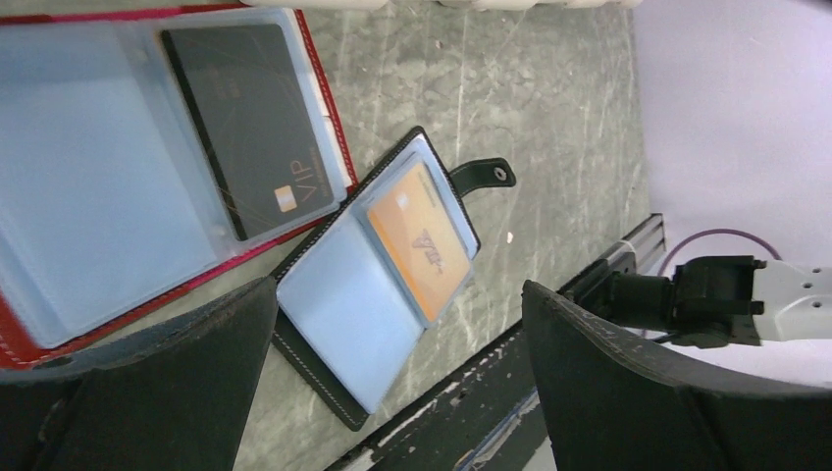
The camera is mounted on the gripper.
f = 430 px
Input: What's the remaining forward stroke to the dark card seen at column 233, row 66? Answer in centimeters.
Output: 8.6cm
Input: Ignoring left-right and up-down, how far ahead of the fingers along the gripper's axis is the orange card seen at column 411, row 223? Answer in centimeters.
Output: 8.4cm
Input: How far is the card holder seen at column 353, row 318 displaced sideways from the gripper fingers? Answer in centimeters.
Output: left 2.6cm
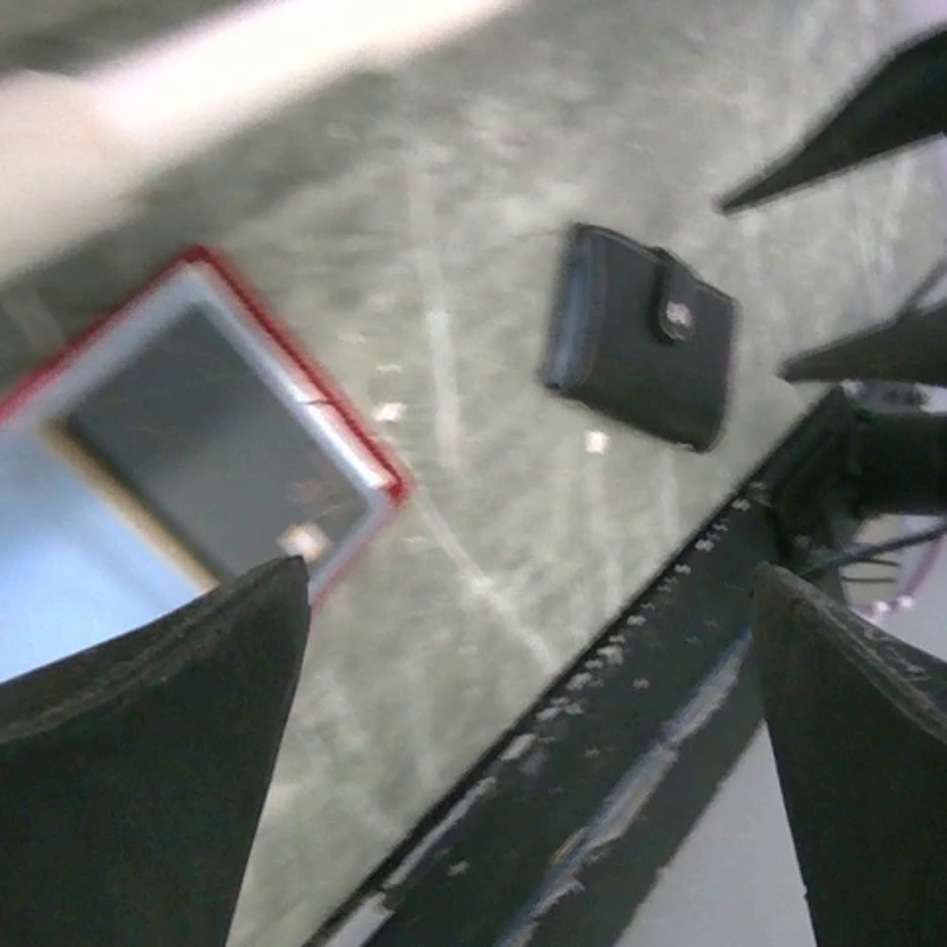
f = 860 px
Input: What's the remaining forward stroke to the card holder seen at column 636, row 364? Answer in centimeters.
Output: 18.4cm
Input: How far is the card holder displaced sideways from the gripper fingers? Answer in centimeters.
Output: right 3.6cm
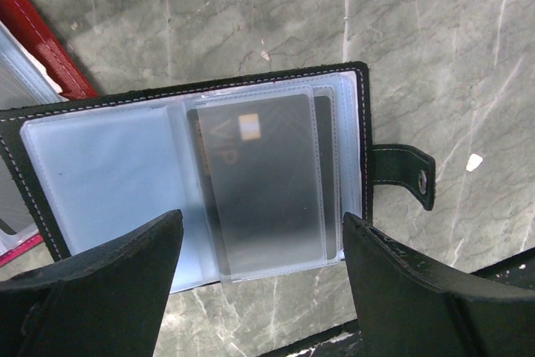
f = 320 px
Input: What's the remaining forward stroke to the card holder seen at column 241, row 150? Answer in centimeters.
Output: 2.0cm
Input: How far is the card holder seen at column 241, row 150 displaced sideways from the gripper fingers? Answer in centimeters.
Output: left 0.9cm
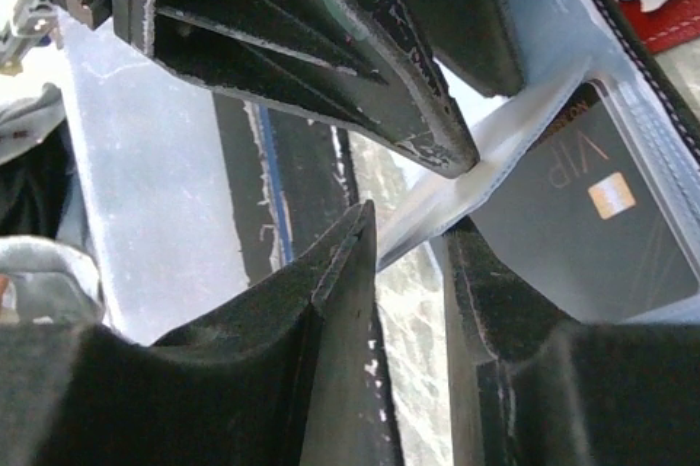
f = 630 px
Input: What's the remaining forward stroke to the dark VIP card seen at column 571, row 223? Answer in centimeters.
Output: 1.3cm
Input: How far is the dark VIP card seen at column 571, row 223 displaced sideways from the gripper fingers? Answer in centimeters.
Output: right 4.5cm
